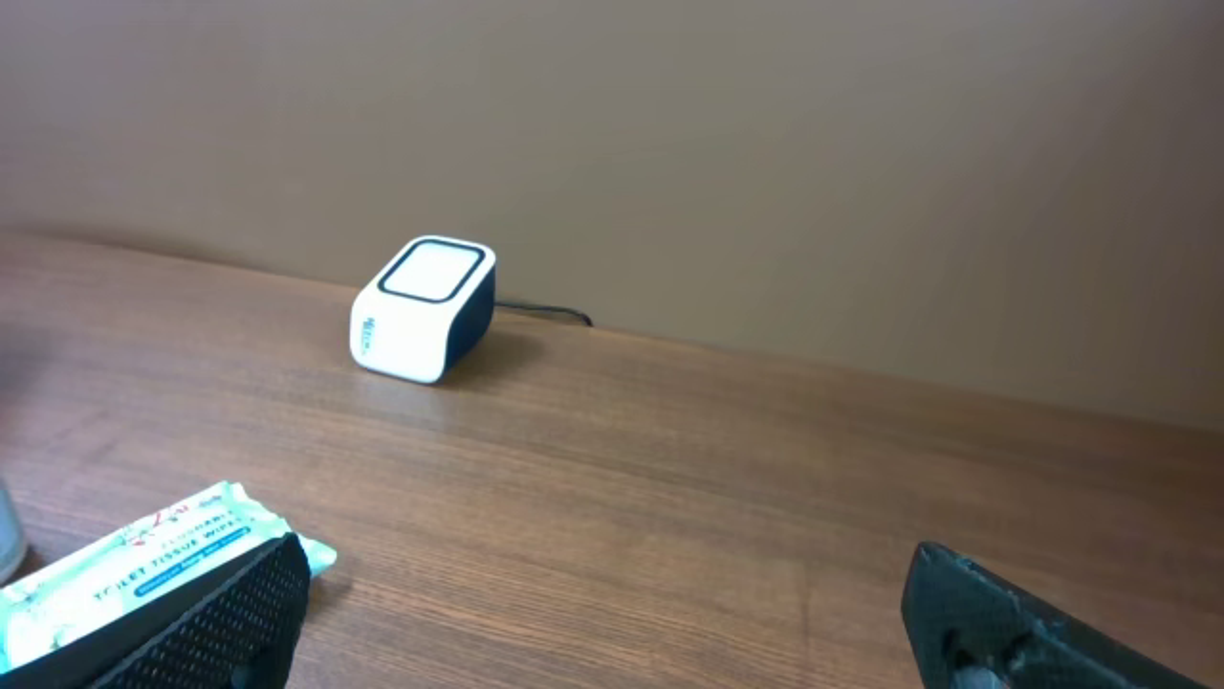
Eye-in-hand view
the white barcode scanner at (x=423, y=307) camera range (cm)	49.5
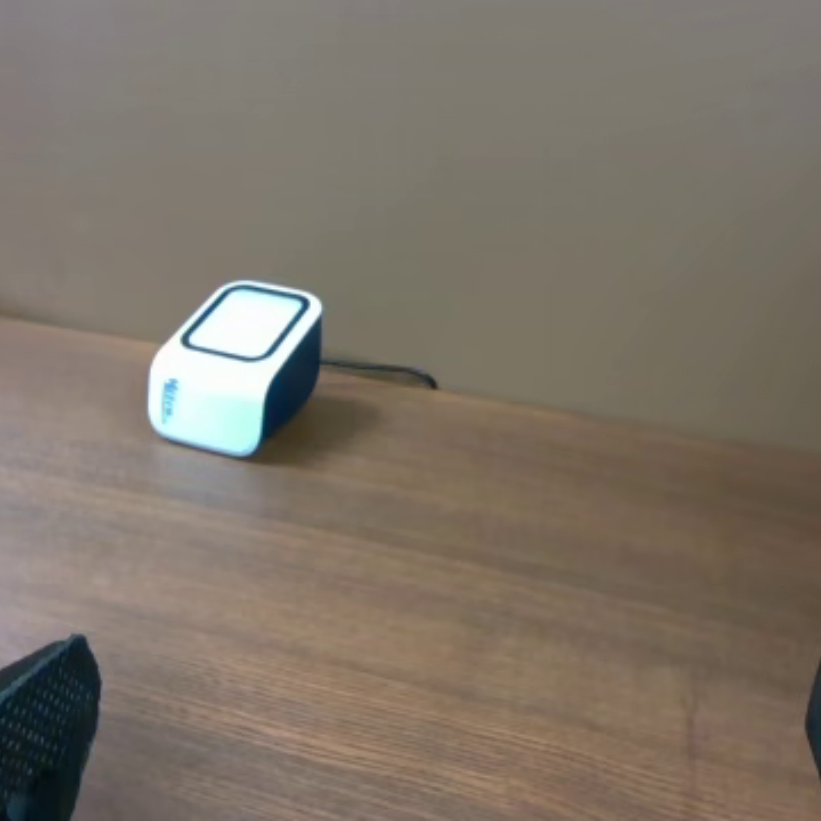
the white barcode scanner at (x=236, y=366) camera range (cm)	49.6
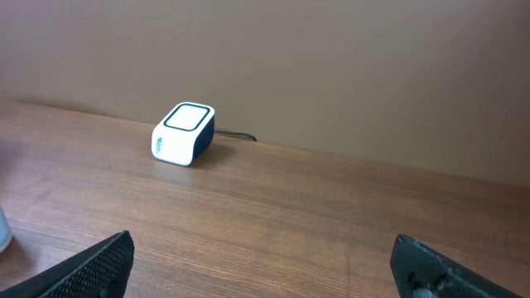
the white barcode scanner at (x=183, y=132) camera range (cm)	49.6
